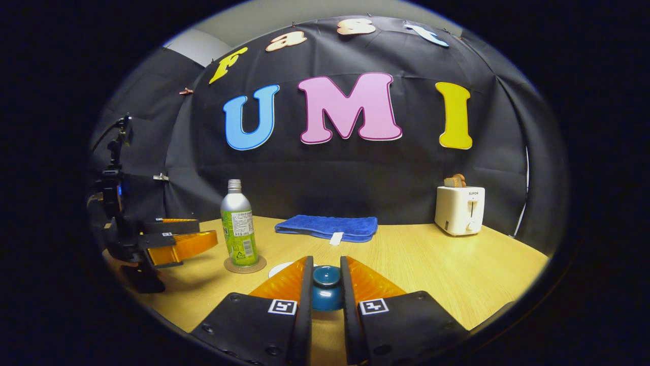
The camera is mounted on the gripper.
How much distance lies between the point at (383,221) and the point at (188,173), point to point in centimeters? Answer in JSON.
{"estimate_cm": 116.8}

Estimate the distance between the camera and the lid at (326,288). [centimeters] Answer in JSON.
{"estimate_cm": 9.1}

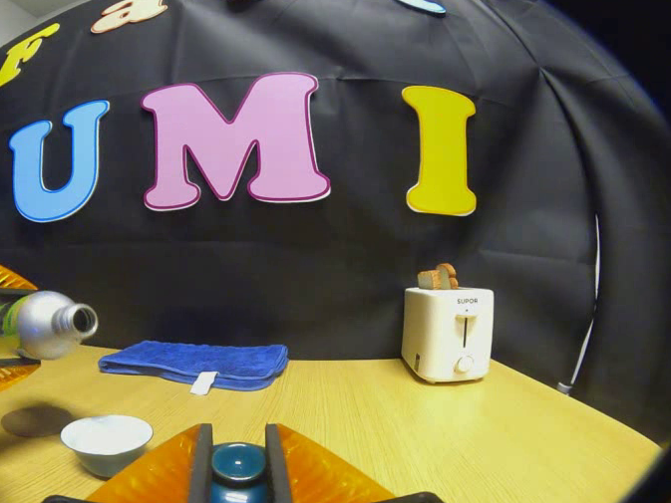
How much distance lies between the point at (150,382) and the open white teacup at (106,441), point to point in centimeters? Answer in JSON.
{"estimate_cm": 30.5}

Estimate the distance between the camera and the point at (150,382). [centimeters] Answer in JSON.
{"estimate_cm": 42.0}

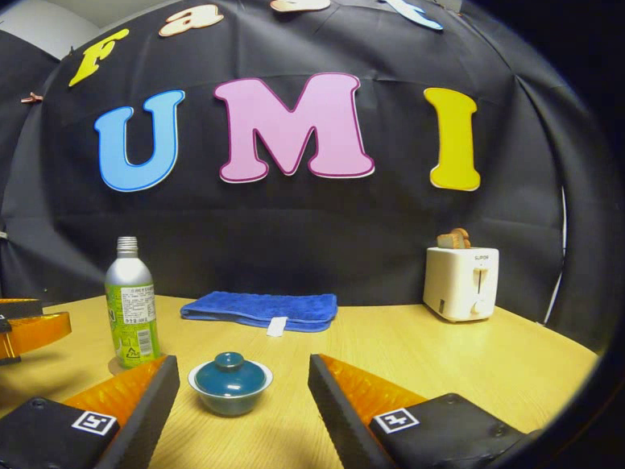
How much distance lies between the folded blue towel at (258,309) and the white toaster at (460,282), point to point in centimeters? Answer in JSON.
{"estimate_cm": 42.6}

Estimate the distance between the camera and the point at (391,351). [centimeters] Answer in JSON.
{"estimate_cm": 35.1}

